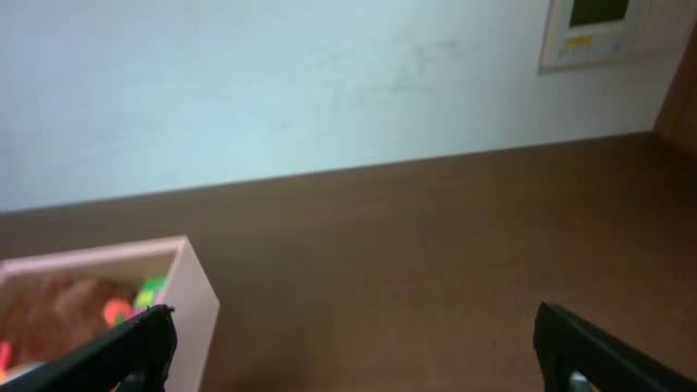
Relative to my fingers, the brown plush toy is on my left.
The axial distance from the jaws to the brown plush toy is 6.3 in.
